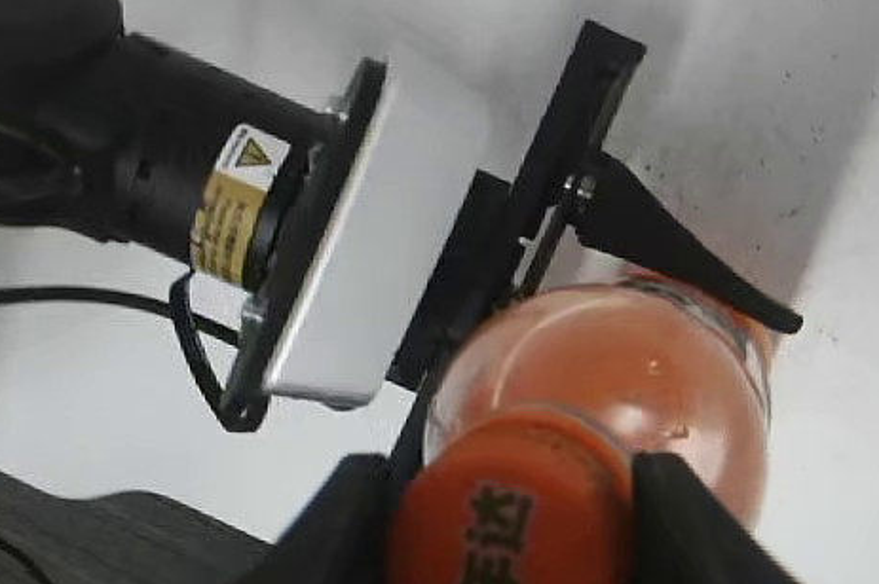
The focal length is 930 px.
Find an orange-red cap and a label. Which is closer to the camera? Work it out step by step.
Orange-red cap: pixel (509, 539), depth: about 10.5 cm
Label: pixel (251, 158), depth: about 24.4 cm
Compare the depths: 10.5 < 24.4
Closer: orange-red cap
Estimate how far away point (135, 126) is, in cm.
24.4
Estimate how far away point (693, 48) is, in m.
0.328
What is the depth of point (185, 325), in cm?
32.6
